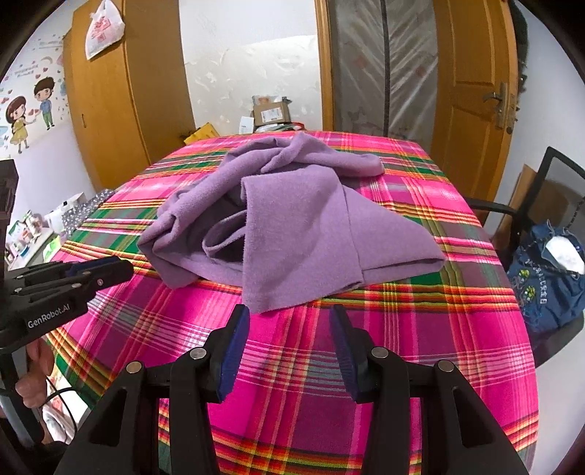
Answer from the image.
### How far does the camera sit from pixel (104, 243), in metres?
0.273 metres

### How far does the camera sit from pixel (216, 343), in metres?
0.083 metres

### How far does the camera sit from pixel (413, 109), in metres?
1.252 metres

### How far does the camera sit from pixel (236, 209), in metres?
0.205 metres

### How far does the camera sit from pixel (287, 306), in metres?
0.175 metres

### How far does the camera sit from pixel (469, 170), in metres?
0.748 metres

